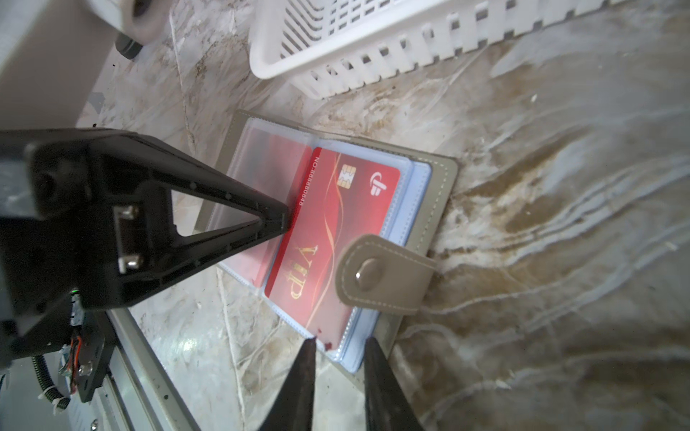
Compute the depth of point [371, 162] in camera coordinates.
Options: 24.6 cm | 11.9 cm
11.9 cm
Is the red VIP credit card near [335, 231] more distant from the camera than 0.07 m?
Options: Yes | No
Yes
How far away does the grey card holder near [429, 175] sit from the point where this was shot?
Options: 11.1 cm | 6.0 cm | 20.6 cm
11.1 cm
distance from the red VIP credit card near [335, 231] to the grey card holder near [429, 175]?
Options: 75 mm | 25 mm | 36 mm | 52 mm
52 mm
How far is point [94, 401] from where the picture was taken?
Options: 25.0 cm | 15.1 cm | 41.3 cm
25.0 cm
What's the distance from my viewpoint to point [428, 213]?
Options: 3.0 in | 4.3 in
4.3 in
